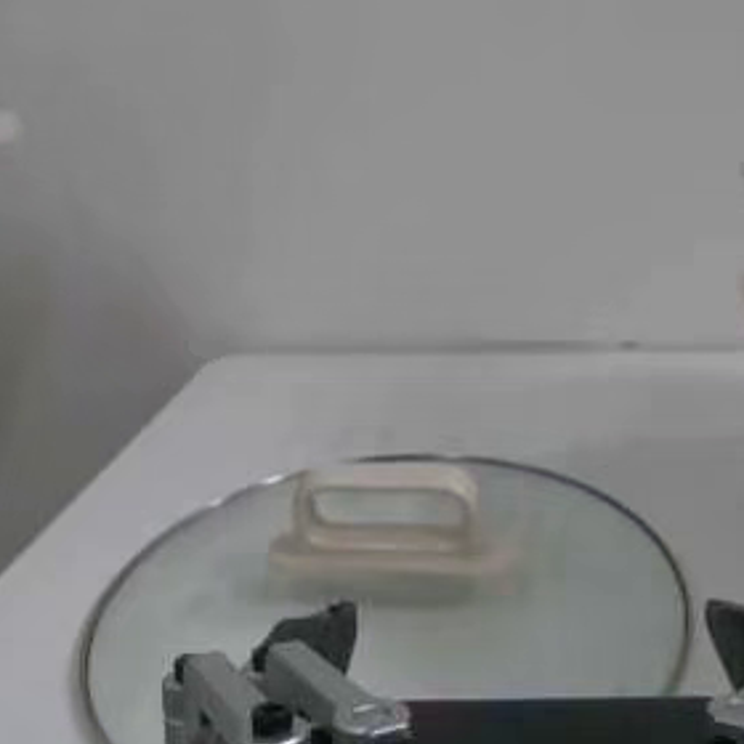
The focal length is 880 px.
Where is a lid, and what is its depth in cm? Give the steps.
Position in the image: (508, 577)
Endpoints: (79, 656), (665, 548)
Size in the image = sqrt((665 - 79)**2 + (656 - 548)**2) = 596 px
Real size ~ 28.6 cm
Depth = focal length * real size / size in the image = 880 * 28.6 / 596 = 42.2 cm
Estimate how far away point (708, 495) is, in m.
0.513
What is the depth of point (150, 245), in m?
0.731
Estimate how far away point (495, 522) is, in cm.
48.4
